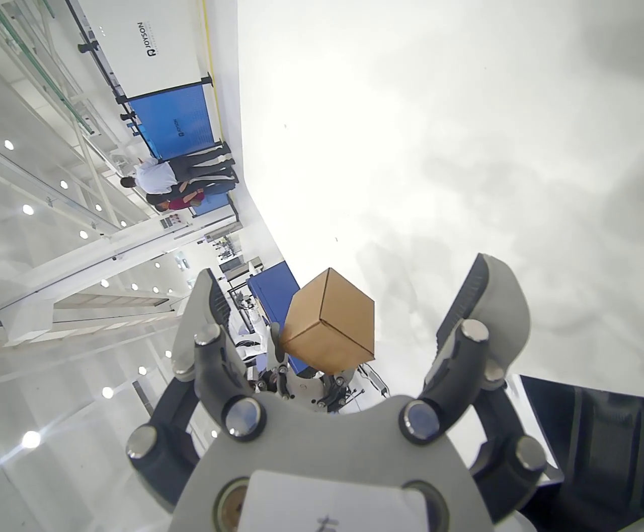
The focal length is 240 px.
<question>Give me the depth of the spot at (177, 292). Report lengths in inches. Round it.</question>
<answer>It's about 248 in away.</answer>
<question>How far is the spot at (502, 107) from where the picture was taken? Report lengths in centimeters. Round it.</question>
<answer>About 14 cm from the camera.</answer>
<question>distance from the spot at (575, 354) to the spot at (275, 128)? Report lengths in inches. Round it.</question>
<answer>Roughly 19 in.</answer>
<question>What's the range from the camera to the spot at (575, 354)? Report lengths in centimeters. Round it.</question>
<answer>It's about 17 cm away.</answer>
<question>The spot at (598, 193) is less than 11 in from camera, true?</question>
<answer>Yes</answer>
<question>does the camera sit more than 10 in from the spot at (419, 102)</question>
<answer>No</answer>
